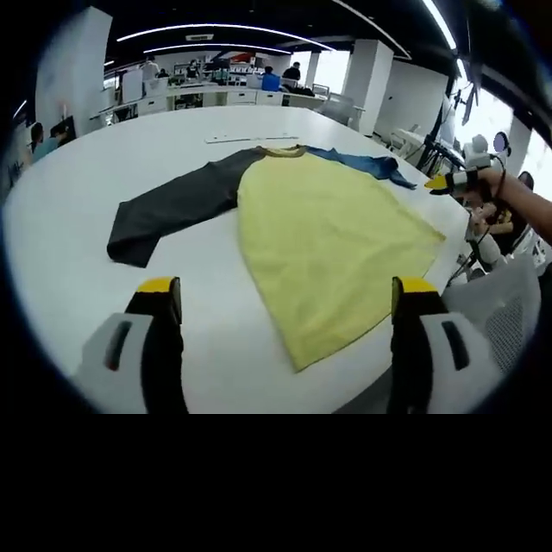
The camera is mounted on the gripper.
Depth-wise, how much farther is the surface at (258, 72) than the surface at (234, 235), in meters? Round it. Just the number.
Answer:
3.87
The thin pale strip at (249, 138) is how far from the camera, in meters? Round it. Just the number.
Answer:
0.50
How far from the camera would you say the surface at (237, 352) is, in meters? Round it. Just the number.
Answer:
0.12
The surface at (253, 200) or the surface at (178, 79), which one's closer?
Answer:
surface at (253, 200)
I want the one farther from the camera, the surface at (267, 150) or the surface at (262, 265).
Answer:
surface at (267, 150)
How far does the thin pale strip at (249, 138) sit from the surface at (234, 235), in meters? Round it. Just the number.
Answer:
0.36
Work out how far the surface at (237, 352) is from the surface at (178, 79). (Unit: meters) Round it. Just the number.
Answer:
5.34
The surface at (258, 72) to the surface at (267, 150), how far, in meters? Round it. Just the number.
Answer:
5.15
